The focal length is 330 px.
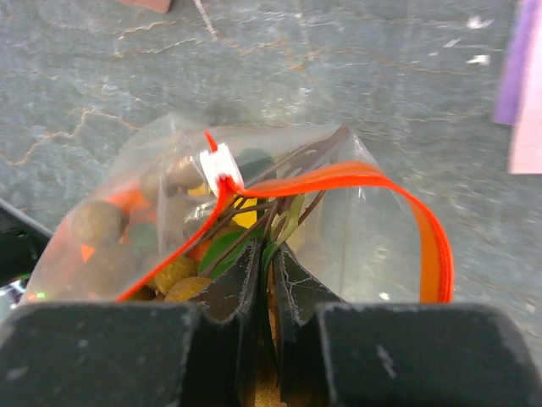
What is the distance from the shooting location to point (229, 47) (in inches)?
11.27

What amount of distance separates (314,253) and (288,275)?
0.706ft

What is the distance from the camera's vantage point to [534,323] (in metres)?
0.264

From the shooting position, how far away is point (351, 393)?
0.030 m

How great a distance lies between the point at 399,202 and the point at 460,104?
0.084m

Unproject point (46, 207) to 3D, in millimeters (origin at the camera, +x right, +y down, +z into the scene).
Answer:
(-283, 3, 413)

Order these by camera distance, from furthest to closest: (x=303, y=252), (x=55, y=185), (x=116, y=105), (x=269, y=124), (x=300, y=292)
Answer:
(x=55, y=185) > (x=116, y=105) > (x=303, y=252) > (x=269, y=124) > (x=300, y=292)

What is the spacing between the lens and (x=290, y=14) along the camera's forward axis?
10.38 inches

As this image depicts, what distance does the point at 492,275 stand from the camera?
0.265 metres

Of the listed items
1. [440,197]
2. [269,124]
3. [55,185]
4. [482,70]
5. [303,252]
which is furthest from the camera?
[55,185]

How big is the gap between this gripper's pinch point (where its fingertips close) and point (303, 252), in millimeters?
169

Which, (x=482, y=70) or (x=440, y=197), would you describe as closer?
(x=482, y=70)

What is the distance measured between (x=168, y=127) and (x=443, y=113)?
0.801 feet

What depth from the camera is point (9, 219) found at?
0.433 m

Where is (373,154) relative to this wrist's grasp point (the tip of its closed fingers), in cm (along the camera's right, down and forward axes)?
(8.6, -5.8, 12.1)

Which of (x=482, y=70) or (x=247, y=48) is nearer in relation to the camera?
(x=482, y=70)

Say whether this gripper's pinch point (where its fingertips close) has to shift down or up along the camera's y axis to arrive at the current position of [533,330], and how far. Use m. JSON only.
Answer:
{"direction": "down", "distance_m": 0.085}

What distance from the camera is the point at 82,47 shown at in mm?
335

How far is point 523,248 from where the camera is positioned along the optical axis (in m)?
0.253

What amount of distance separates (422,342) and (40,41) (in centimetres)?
45.3

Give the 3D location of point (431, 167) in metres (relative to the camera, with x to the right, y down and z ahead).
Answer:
(0.127, -0.029, 0.259)

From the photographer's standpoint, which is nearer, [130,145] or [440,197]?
[440,197]

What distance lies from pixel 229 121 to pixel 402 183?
16.0 centimetres

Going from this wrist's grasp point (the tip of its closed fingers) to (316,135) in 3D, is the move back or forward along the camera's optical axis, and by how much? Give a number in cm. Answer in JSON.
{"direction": "forward", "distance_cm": 13.0}

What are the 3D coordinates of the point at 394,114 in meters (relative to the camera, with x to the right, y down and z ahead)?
(0.097, -0.071, 0.258)

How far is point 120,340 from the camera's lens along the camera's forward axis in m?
0.032

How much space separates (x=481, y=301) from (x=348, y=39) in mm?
239
